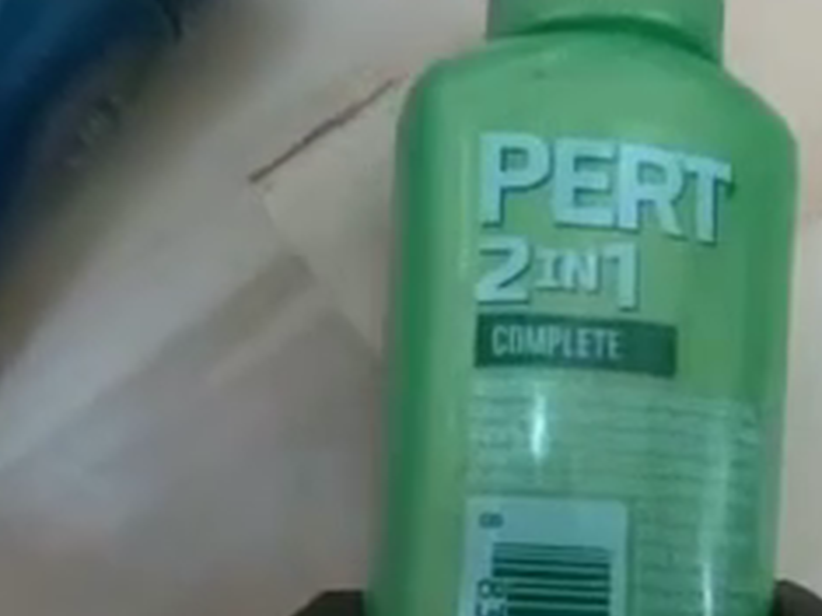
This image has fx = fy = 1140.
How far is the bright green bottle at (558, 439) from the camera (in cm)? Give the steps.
Physical size ≈ 3.0 cm
Edge pixels: (391, 434), (782, 448)
Size in pixels = √((782 − 391)² + (448 − 434)²) = 391 px
Distance from the camera = focal length × physical size / size in pixels = 1140 × 3.0 / 391 = 8.7 cm
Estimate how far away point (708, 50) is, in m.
0.093
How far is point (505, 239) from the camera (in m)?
0.084
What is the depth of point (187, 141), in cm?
10.9
